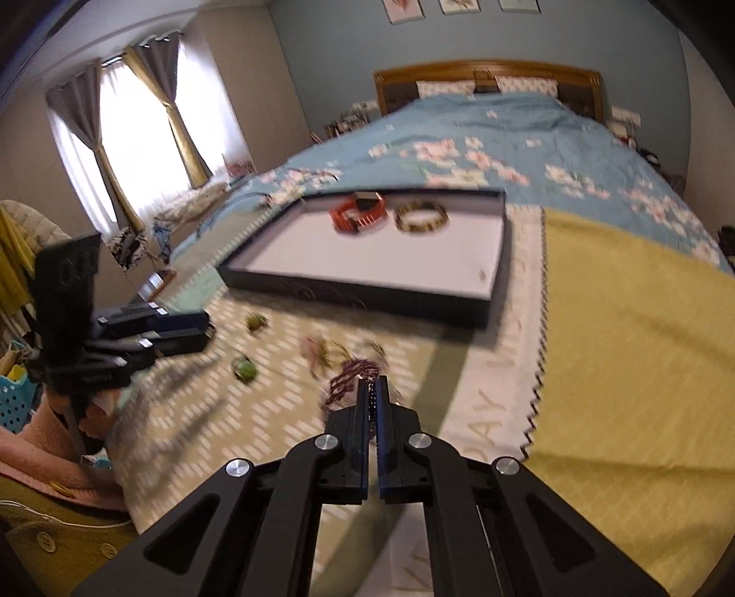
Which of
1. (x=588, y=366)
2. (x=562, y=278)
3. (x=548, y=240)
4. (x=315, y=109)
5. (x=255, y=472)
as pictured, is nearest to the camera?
(x=255, y=472)

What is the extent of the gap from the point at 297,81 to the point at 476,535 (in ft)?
10.722

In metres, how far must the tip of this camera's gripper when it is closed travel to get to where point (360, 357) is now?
0.069

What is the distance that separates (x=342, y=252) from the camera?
11.79 inches

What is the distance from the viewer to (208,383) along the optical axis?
0.213 m

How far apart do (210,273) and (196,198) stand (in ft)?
6.809

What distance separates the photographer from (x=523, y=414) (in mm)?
137

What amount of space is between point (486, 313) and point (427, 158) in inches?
23.30

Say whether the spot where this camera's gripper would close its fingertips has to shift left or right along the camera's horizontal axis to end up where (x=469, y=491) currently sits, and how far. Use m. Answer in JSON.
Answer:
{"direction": "right", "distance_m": 0.024}

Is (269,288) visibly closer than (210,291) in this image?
Yes

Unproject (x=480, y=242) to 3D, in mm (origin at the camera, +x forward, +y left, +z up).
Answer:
(258, -110, 75)

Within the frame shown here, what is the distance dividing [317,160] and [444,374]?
3.962ft

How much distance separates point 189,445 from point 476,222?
0.349m

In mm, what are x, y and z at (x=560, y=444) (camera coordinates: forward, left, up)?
(116, -104, -69)

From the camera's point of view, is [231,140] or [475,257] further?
[231,140]

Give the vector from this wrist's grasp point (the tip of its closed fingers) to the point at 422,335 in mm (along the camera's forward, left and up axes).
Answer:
(69, -37, 24)

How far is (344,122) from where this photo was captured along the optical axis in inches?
84.22

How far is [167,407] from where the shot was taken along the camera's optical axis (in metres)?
0.203

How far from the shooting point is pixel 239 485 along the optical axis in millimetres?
58

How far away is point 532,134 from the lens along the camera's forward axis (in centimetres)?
86.7

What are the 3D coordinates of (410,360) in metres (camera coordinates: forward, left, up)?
(0.186, -0.028, -0.028)

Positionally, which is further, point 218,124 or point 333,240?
point 218,124

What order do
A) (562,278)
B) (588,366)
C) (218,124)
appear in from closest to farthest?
(588,366) → (562,278) → (218,124)

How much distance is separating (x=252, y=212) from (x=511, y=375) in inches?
20.78

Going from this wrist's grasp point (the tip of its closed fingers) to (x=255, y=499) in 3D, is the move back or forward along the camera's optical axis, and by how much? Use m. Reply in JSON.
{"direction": "back", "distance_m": 0.068}

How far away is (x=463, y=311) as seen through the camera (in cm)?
18.2

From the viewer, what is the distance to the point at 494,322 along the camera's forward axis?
190mm
